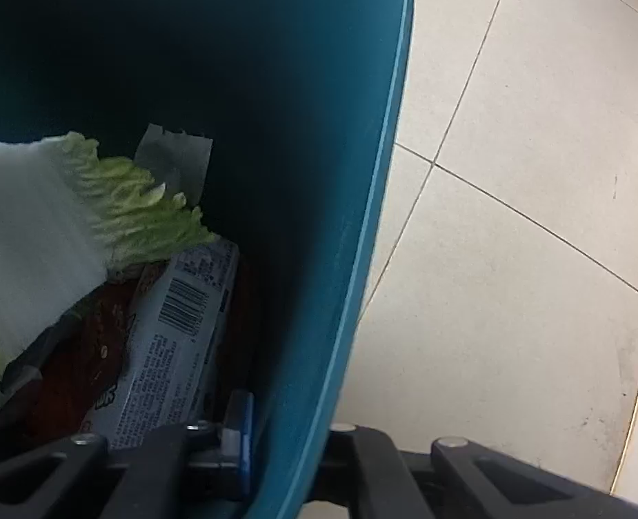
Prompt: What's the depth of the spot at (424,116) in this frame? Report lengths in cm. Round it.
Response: Roughly 49 cm.

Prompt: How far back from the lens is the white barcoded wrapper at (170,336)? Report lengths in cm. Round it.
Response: Roughly 28 cm.

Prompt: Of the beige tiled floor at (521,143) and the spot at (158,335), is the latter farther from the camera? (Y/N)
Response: N.

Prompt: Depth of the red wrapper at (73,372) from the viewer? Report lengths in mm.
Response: Roughly 260 mm.

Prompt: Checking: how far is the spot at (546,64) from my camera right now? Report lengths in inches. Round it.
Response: Roughly 22 in.

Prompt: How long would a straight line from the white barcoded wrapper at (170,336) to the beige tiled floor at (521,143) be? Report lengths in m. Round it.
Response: Roughly 0.40 m.

